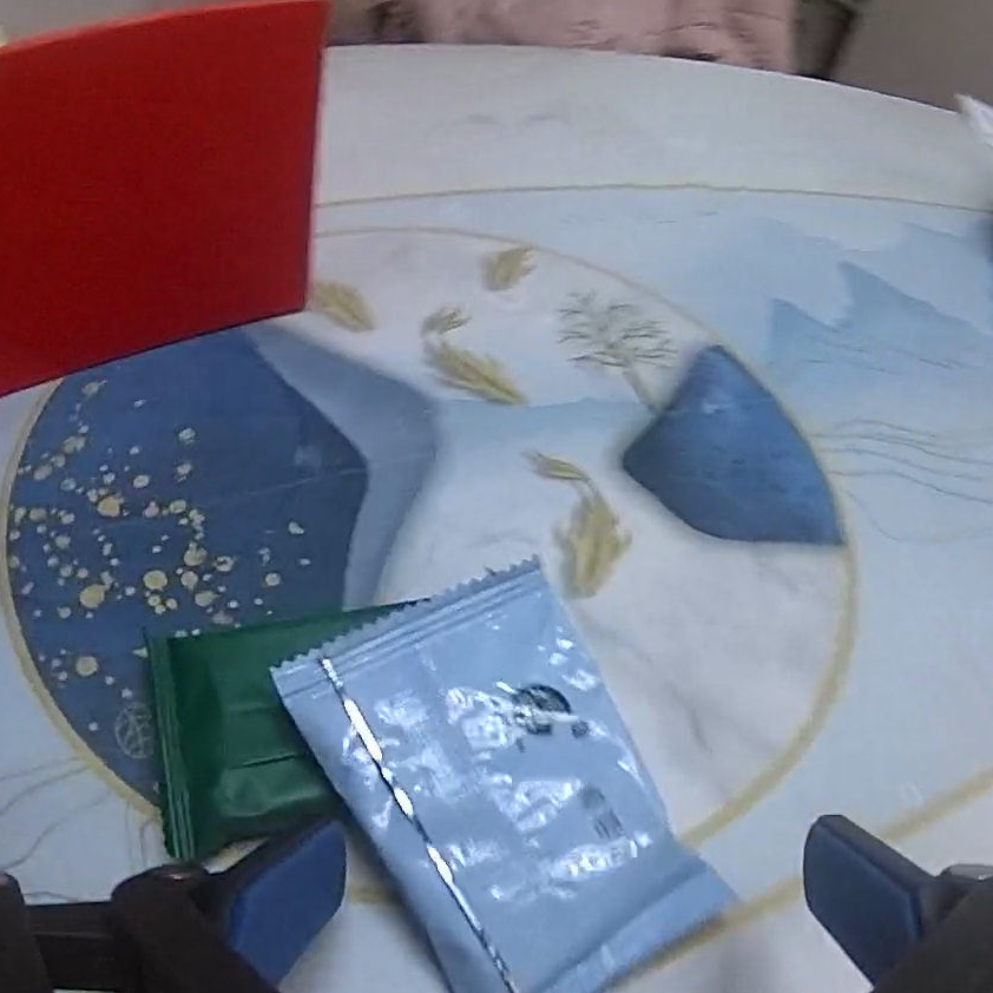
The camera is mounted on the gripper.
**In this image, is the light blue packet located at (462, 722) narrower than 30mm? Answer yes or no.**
No

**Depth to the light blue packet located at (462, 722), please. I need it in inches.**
About 6in

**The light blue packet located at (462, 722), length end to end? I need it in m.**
About 0.08m

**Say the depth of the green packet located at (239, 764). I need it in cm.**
About 16cm

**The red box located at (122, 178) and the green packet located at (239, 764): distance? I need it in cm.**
About 16cm

